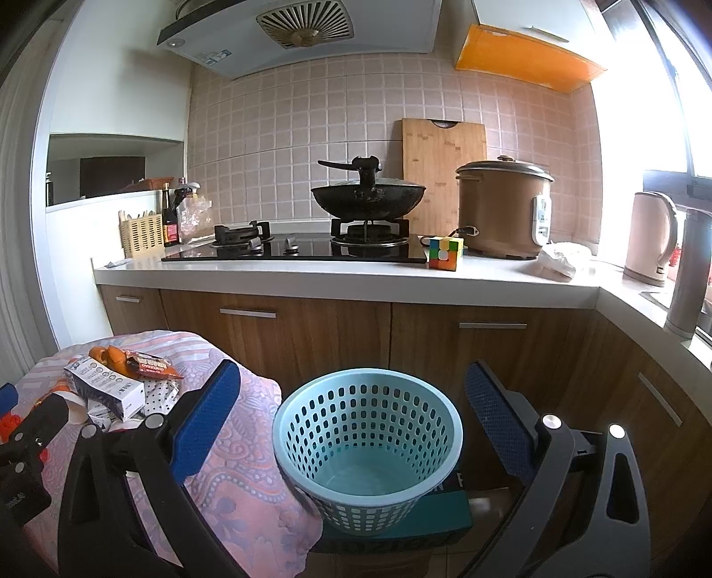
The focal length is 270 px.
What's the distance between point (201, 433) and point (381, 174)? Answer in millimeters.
1014 millimetres
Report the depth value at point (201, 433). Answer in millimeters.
73 millimetres
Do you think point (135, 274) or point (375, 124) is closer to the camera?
Point (135, 274)
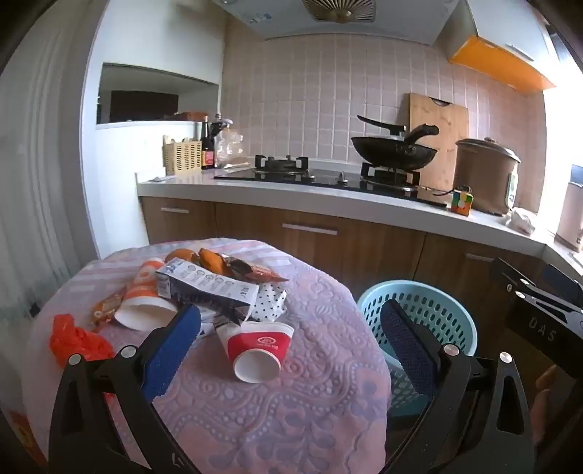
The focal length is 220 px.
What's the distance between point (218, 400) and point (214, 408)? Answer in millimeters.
12 millimetres
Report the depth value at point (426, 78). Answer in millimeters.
706 millimetres
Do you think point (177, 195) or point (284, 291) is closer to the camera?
Point (284, 291)
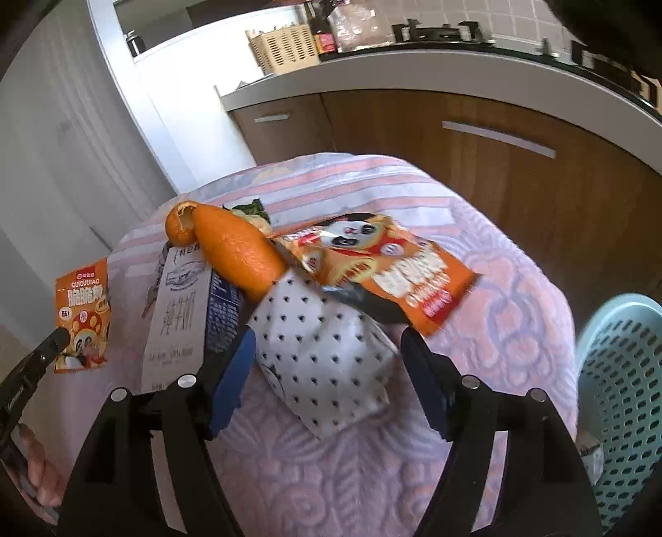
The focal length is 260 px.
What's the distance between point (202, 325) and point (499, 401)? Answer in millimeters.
144 millimetres
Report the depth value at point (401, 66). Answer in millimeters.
225 millimetres
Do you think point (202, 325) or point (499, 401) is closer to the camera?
Point (499, 401)
